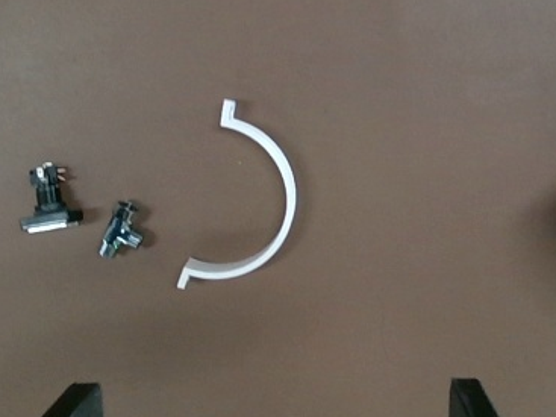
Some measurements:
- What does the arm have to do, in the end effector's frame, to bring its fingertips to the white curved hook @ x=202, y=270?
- left 0.107m; down 0.076m; forward 0.426m
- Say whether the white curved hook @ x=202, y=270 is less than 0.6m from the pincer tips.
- yes
